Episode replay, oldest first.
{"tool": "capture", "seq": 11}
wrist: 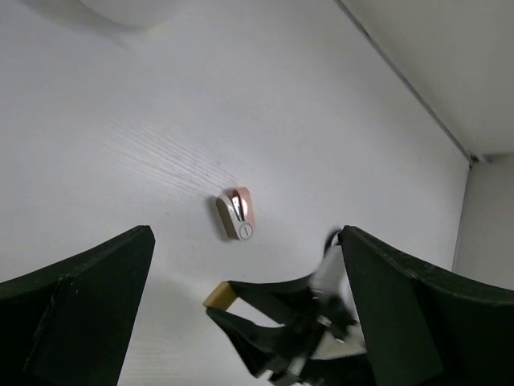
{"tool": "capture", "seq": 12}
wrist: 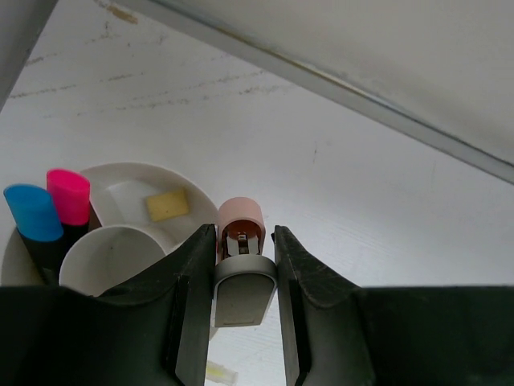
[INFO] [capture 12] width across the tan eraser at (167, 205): 2.2 centimeters
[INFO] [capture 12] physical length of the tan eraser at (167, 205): 3.5 centimeters
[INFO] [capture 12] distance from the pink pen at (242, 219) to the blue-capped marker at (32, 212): 12.6 centimeters
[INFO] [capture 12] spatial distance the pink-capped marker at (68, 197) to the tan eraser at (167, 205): 9.0 centimeters
